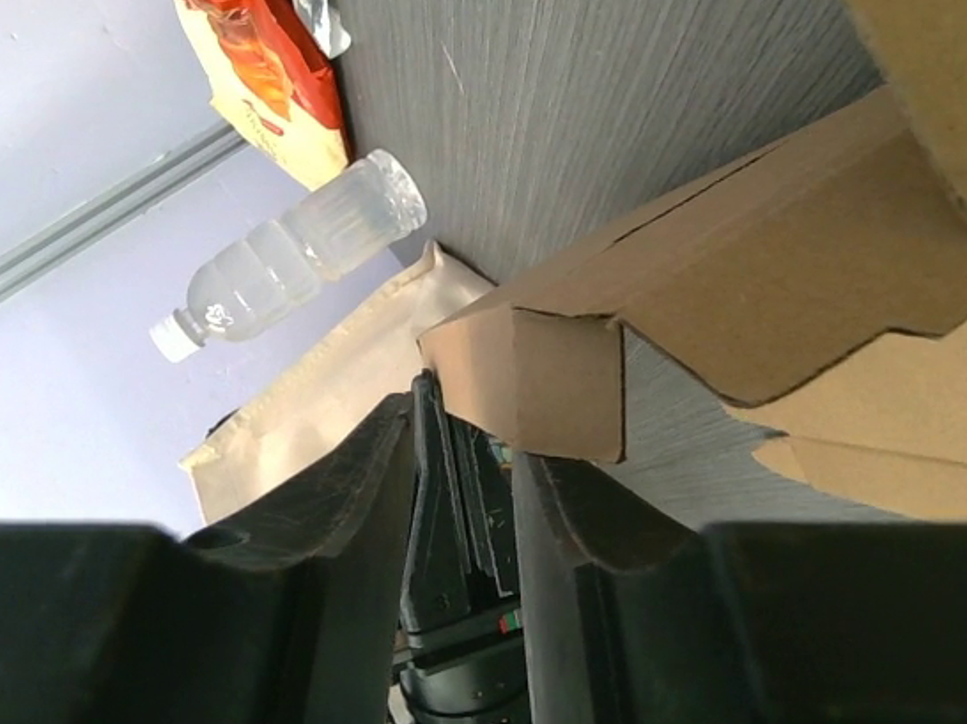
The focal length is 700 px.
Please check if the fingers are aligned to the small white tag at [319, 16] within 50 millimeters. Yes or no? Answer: No.
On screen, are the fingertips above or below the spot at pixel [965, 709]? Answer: Above.
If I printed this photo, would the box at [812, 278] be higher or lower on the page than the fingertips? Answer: Higher.
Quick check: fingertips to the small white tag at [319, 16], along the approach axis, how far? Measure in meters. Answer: 0.317 meters.
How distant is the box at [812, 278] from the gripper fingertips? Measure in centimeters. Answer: 8.0 centimeters.
